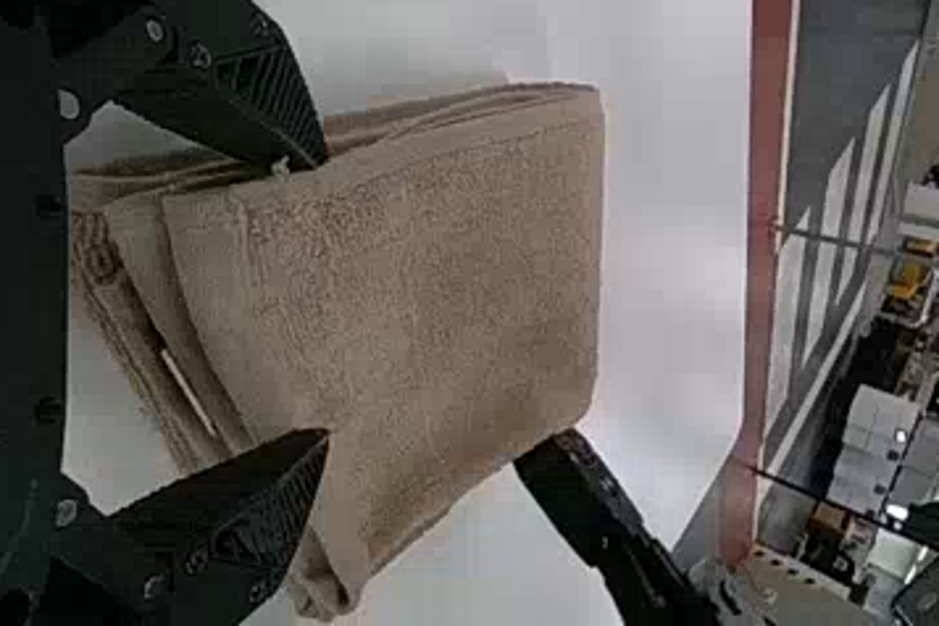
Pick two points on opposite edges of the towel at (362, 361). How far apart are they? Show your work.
True size: about 19.0 cm
Endpoints: (146, 406), (594, 313)
Apparent size = sqrt((594 - 146)^2 + (406 - 313)^2) = 458 px
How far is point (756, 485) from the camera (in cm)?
508.3
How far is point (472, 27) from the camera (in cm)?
24.0
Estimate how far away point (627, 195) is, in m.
0.38
